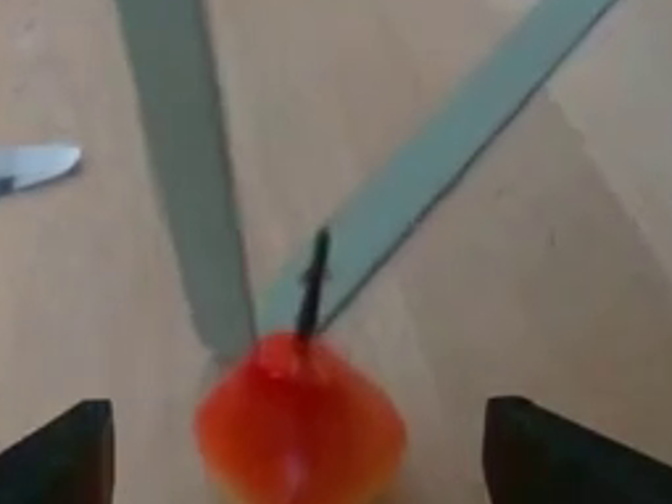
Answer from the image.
1. Report the depth difference of the surface at (562, 127) with respect to the surface at (14, 333).
Options: 6 mm | 12 mm | 21 mm | 37 mm
37 mm
2. Report the depth difference of the surface at (588, 215) with respect to the surface at (164, 117).
Options: 71 mm | 247 mm | 132 mm | 461 mm
71 mm
3. The surface at (562, 127) to the surface at (14, 333), how far?
Options: 62 mm | 127 mm | 30 mm
127 mm
4. Please report the distance between the lens and the surface at (322, 122).
Options: 49 mm | 100 mm | 206 mm
206 mm
5. What distance separates the surface at (436, 186) from the camera?
Options: 133 mm | 263 mm | 187 mm
187 mm
